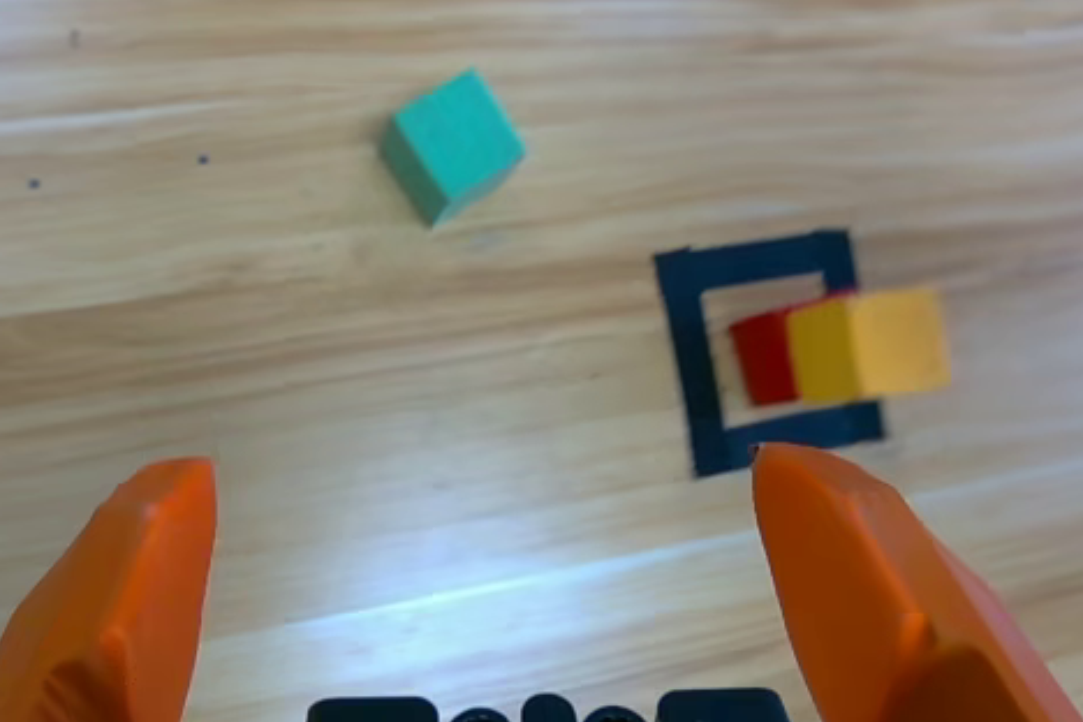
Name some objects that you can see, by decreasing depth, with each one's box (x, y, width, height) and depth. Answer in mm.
red cube: [729, 305, 69, 100], 398 mm
green cube: [380, 69, 145, 158], 354 mm
yellow cube: [787, 289, 164, 114], 339 mm

